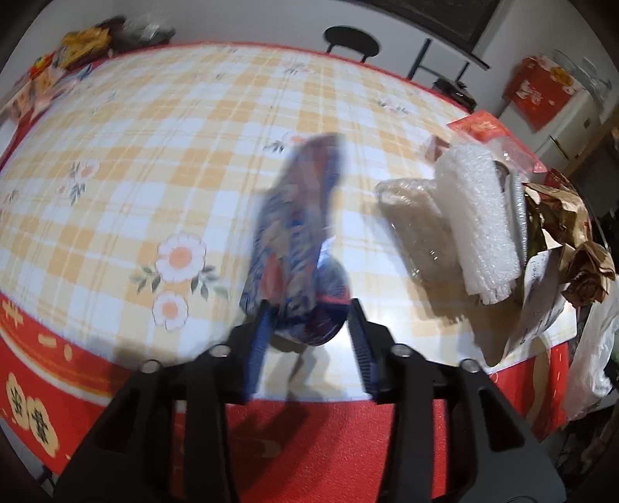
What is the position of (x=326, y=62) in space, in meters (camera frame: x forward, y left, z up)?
(0.389, -0.036, 0.389)

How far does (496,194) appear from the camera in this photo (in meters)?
0.144

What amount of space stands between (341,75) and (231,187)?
1.152 ft

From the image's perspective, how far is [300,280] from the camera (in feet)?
0.357

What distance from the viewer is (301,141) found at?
0.234m

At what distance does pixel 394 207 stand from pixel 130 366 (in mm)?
251

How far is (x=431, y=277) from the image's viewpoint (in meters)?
0.188

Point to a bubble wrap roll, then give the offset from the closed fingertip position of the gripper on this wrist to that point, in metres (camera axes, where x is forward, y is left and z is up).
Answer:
(480, 216), offset (0.009, -0.124, 0.058)

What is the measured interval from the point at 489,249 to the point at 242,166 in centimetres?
21.4

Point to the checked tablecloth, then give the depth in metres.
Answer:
(154, 154), 0.188 metres

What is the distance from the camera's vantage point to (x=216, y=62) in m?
0.315

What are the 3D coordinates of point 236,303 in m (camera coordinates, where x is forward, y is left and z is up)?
(0.147, 0.047, -0.036)

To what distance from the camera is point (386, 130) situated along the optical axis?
0.943 ft

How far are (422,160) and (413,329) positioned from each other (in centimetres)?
21.9

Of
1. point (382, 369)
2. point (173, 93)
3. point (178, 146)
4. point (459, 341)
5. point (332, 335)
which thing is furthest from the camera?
point (173, 93)

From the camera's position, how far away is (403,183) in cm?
21.8

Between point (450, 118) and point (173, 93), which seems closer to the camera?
point (173, 93)

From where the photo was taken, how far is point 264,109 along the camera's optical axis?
252 millimetres

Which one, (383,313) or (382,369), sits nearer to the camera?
(382,369)

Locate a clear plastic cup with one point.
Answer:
(418, 228)
